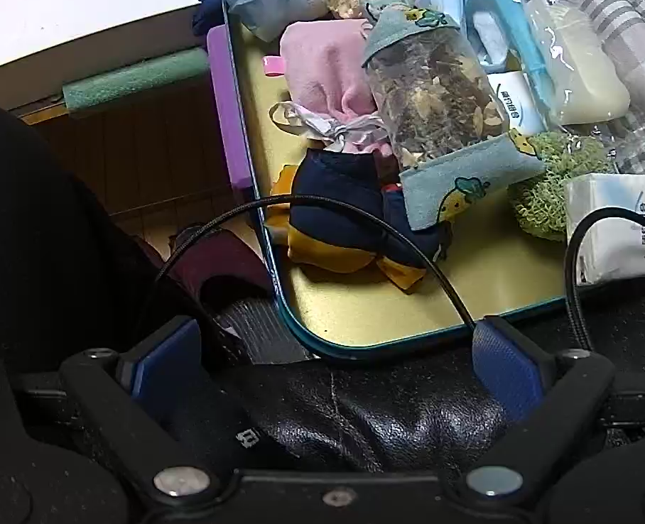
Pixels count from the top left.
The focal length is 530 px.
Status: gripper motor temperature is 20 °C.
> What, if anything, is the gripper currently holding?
Nothing
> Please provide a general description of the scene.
A black gripper with blue pads is positioned near a tray with a yellowish interior and a blue-green rim. The tray contains assorted soft items, including pink and navy fabric pieces, a clear bag of dried material with blue fabric ends, and white packages. Part of a person's dark clothing and some wooden flooring are also visible.
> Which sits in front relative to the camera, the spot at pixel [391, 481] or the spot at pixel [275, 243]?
spot at pixel [391, 481]
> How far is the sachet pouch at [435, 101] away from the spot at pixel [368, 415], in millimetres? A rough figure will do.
150
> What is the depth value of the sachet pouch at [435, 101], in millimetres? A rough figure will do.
245
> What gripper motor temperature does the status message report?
The reported gripper motor temperature is 20 °C.
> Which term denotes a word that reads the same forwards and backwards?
A palindrome
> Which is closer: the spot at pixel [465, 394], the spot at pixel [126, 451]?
spot at pixel [126, 451]
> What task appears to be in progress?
Possibly picking or sorting items in a tray
